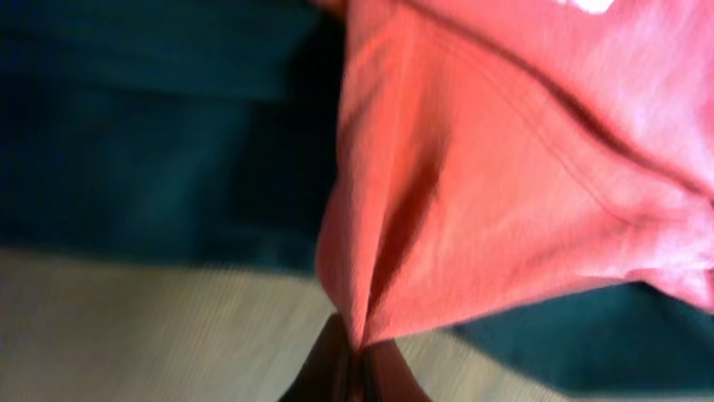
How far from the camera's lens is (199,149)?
0.149m

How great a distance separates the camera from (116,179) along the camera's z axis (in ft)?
0.479

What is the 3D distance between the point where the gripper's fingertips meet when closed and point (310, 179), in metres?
0.077

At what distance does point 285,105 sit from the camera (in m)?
0.150

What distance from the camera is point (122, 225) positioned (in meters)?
0.150

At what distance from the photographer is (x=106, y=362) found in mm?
165

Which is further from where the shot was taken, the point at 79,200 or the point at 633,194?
the point at 633,194

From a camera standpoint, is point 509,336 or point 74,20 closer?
point 74,20

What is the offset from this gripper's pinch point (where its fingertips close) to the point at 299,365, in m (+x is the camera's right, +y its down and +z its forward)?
(-0.026, 0.047, 0.082)

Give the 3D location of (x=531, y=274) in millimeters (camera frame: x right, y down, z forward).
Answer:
(87, 36, 175)

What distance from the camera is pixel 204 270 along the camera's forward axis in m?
0.160

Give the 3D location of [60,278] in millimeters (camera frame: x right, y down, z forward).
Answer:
(-125, 34, 153)

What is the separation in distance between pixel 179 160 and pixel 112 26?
0.053 metres

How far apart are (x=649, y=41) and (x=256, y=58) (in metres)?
0.174

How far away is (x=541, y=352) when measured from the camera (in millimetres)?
186

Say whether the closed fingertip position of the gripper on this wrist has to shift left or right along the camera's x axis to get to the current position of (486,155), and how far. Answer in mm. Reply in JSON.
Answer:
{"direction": "right", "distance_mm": 60}

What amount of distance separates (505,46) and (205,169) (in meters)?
0.137

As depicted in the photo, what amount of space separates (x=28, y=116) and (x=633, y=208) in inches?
10.64

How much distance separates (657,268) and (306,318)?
181 millimetres

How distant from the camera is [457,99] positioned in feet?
0.513

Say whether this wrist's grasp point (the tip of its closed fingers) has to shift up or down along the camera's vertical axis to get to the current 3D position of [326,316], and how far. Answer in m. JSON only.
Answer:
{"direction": "down", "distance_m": 0.021}

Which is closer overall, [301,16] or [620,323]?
[301,16]

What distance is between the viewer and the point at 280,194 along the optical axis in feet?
0.512

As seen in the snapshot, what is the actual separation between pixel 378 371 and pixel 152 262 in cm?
13.0

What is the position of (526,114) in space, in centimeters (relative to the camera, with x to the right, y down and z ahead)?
(7.8, -3.9, 16.3)
